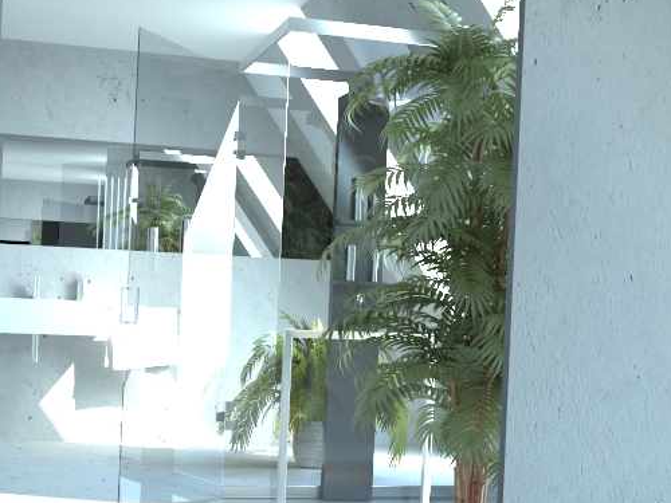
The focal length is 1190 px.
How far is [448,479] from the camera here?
8.43 feet

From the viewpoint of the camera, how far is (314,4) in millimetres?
2511

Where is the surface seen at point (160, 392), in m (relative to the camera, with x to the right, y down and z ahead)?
(-0.36, 0.29, 2.40)

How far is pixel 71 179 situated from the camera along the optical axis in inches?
93.2

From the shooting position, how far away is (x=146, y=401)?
7.86 ft

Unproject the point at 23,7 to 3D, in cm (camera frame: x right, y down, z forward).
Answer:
(-61, -48, 235)

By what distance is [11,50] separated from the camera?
7.68ft

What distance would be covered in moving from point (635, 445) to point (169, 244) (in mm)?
1141

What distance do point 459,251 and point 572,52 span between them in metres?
0.51

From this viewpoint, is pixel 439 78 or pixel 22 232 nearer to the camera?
pixel 22 232

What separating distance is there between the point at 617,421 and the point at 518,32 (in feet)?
2.94

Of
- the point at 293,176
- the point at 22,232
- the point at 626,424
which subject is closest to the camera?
the point at 22,232

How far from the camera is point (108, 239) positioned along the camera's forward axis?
238cm

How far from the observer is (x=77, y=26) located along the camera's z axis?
2376 millimetres

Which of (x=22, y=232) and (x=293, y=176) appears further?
(x=293, y=176)

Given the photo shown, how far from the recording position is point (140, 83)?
2408 mm

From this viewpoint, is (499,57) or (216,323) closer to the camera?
(216,323)

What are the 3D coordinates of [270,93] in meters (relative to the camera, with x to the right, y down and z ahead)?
(-0.13, -0.33, 2.48)

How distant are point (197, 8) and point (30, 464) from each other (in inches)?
38.4

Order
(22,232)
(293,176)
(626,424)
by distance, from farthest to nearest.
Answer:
(626,424), (293,176), (22,232)

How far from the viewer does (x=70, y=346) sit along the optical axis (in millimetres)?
2358

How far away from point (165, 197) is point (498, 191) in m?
0.73

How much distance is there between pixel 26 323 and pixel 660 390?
1.41 m
